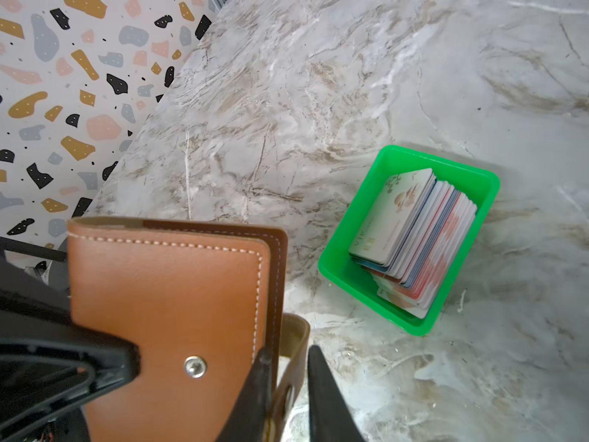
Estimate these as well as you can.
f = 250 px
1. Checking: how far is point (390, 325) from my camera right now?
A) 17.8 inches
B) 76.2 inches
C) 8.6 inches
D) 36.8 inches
C) 8.6 inches
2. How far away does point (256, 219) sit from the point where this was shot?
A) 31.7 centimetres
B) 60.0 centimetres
A) 31.7 centimetres
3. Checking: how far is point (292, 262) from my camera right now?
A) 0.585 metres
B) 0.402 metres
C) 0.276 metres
C) 0.276 metres
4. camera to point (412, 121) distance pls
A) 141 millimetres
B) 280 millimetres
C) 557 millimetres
B) 280 millimetres
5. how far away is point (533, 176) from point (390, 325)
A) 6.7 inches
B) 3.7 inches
A) 6.7 inches
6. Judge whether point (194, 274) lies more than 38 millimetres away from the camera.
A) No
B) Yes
B) Yes
